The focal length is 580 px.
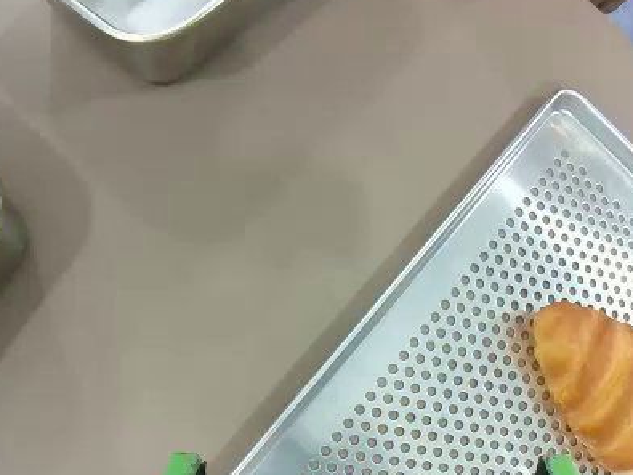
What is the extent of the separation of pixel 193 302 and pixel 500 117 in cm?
18.7

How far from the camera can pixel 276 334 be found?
26.0 cm

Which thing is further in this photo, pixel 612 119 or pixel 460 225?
pixel 612 119

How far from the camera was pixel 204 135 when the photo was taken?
0.280 m

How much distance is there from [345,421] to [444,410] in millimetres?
48

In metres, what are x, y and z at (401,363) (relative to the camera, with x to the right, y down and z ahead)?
(0.039, 0.058, 0.263)

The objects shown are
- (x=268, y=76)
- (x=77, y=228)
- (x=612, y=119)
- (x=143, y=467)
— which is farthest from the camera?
(x=612, y=119)

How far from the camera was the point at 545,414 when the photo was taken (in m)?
0.264

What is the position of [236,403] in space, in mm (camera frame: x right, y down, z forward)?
(-37, 73, 251)

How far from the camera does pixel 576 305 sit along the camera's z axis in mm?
256

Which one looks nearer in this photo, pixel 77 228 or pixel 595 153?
pixel 77 228

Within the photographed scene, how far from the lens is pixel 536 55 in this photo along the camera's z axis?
316 millimetres

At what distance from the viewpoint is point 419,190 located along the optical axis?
0.285m

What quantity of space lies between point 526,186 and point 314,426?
0.163m

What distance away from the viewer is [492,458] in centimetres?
25.6

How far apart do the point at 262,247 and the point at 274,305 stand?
2.8 cm

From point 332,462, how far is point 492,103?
0.671ft

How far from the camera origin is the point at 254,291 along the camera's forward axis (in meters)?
0.264

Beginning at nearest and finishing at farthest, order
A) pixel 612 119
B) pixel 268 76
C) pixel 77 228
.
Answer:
1. pixel 77 228
2. pixel 268 76
3. pixel 612 119

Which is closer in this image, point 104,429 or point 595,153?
point 104,429

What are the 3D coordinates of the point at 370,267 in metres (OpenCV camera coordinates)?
(0.026, 0.014, 0.273)

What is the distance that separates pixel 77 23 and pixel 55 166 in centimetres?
7.6

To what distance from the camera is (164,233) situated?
266mm
